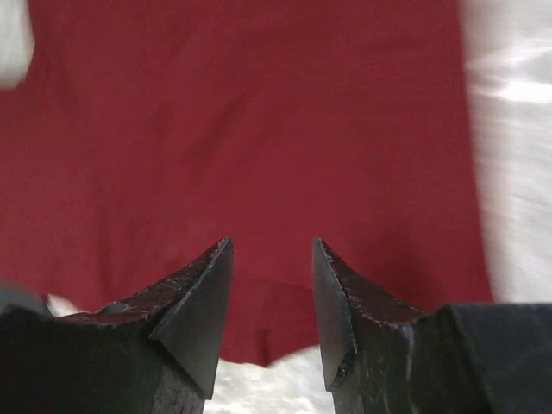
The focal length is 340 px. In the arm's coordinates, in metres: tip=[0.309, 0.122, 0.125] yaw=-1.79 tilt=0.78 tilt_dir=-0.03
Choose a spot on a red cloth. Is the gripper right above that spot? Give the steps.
Red cloth: pixel (169, 127)
Where the gripper would land: (304, 213)
Gap right in the picture ≈ -0.107 m
Gap up in the picture ≈ 0.067 m
Picture right, in the arm's axes = (cos(yaw), sin(yaw)) = (cos(-1.79), sin(-1.79)) = (-0.217, -0.976)
Picture up, in the arm's axes = (-sin(yaw), cos(yaw)) = (0.976, -0.217)
Move = gap right × picture right + gap up × picture up = -0.107 × (-0.217, -0.976) + 0.067 × (0.976, -0.217) = (0.089, 0.090) m
Goal = tip + move = (0.309, 0.122) + (0.089, 0.090) = (0.398, 0.212) m
Length of the move = √(0.089² + 0.090²) = 0.127 m
Lined up (within 0.02 m)? 0.127 ≥ 0.02, so no
